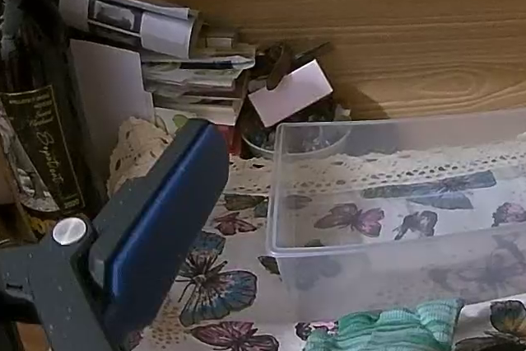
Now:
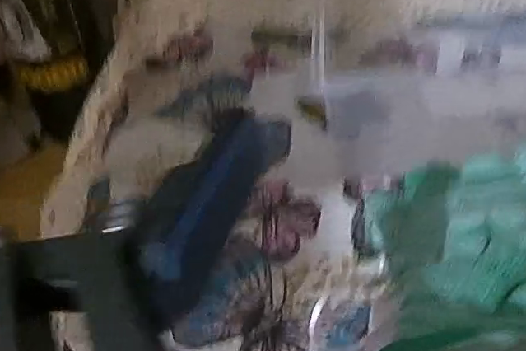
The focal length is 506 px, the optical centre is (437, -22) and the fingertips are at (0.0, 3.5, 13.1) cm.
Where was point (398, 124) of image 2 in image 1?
[345, 277]
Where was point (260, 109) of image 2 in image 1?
[231, 261]
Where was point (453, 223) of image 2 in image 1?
out of view
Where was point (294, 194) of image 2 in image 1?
[257, 332]
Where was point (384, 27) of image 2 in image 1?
[337, 194]
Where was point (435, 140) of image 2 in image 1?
[375, 291]
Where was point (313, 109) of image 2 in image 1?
[270, 266]
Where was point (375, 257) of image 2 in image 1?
out of view
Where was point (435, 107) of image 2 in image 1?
[377, 263]
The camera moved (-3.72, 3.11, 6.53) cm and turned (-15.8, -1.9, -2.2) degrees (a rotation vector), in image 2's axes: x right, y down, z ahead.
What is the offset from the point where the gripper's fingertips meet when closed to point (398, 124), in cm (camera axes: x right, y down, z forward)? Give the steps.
Same point in image 1: (345, 277)
Lens distortion: too large to triangulate
Depth ≈ 23.3 cm
Right of the camera ≈ -1.8 cm
Down from the camera ≈ 6.9 cm
From the fingertips = (right, down, depth) − fingertips = (-1.8, 6.9, 23.3) − (0.0, 3.5, 13.1) = (-1.8, 3.4, 10.2) cm
Between the fingers? no
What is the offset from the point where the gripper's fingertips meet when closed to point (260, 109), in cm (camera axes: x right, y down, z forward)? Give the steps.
Same point in image 1: (231, 261)
Lens distortion: too large to triangulate
Depth ≈ 28.7 cm
Right of the camera ≈ -10.7 cm
Down from the camera ≈ 7.9 cm
From the fingertips = (right, down, depth) − fingertips = (-10.7, 7.9, 28.7) − (0.0, 3.5, 13.1) = (-10.7, 4.4, 15.6) cm
Between the fingers? no
